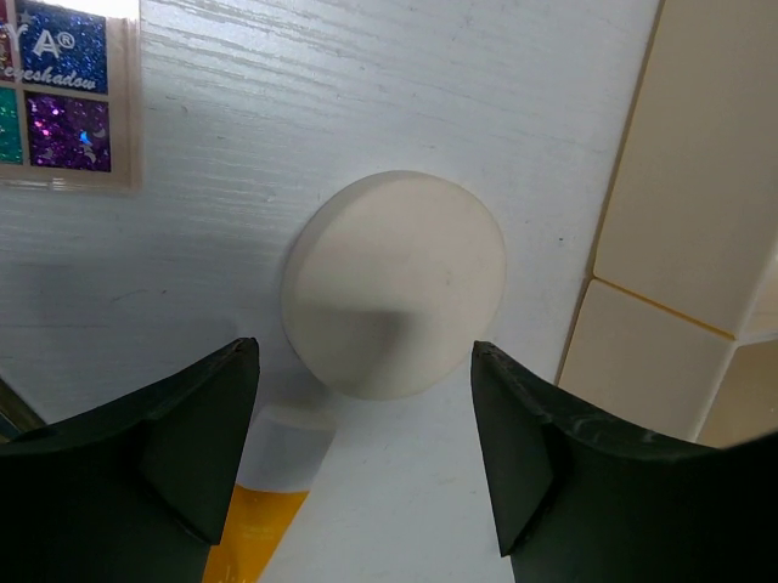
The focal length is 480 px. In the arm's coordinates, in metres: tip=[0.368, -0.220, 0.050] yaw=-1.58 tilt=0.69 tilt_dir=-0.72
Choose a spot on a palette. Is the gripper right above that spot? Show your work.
Palette: at (63, 103)
Going straight down, the gripper lands at: (332, 320)
Gap right in the image: about -0.068 m
Gap up in the image: about 0.072 m
Image right, in the arm's axes = (cos(yaw), sin(yaw)) = (cos(-1.58), sin(-1.58)) = (-0.009, -1.000)
Image up, in the arm's axes = (-sin(yaw), cos(yaw)) = (1.000, -0.009)
Move = gap right * image right + gap up * image up = -0.068 * (-0.009, -1.000) + 0.072 * (1.000, -0.009) = (0.073, 0.067) m
Goal = tip + move = (0.368, -0.220) + (0.073, 0.067) = (0.441, -0.153) m
Distance to move = sqrt(0.073^2 + 0.067^2) = 0.099 m
Lined up (within 0.02 m)? 0.099 >= 0.02, so no
